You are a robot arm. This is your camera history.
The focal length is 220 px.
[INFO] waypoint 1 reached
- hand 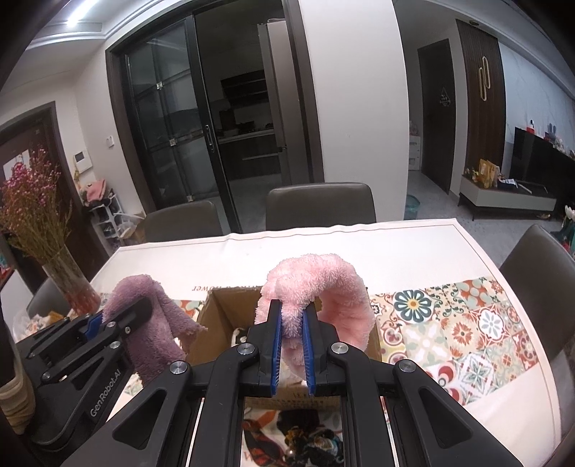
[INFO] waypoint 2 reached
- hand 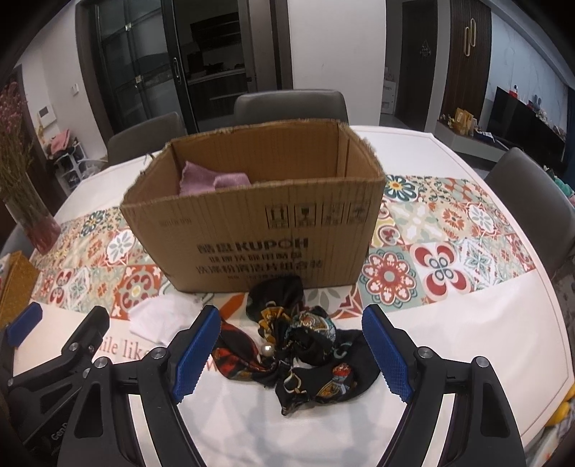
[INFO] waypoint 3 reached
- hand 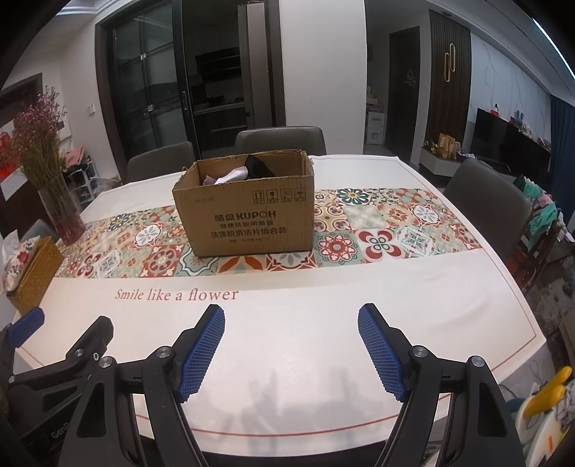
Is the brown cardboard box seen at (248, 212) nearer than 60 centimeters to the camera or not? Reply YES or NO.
YES

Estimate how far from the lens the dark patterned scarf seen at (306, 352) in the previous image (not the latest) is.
Approximately 19 centimeters

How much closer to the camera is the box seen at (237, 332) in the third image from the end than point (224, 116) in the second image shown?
258 centimeters

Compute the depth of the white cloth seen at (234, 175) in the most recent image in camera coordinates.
Approximately 43 centimeters

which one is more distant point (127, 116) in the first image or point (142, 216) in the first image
Point (142, 216) in the first image

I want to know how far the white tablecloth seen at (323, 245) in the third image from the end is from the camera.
Approximately 65 centimeters

